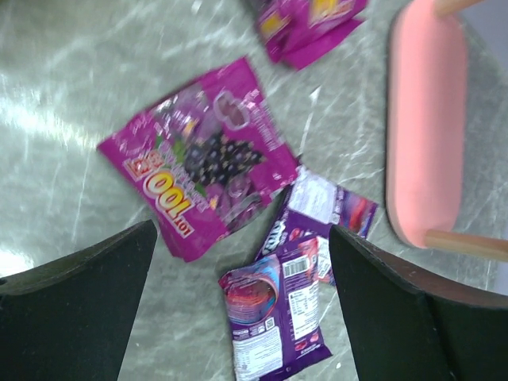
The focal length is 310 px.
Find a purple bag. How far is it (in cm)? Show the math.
Location: (205, 155)
Edges: (147, 200), (270, 114)
Apparent size = √((270 − 147)² + (200 − 114)²) = 150 px
Actual size ≈ 13.8 cm
Distance = focal length × actual size ÷ apparent size = 310 × 13.8 ÷ 150 = 28.5 cm
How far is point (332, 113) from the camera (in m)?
0.423
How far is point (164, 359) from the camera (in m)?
0.326
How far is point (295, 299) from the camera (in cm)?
36.5
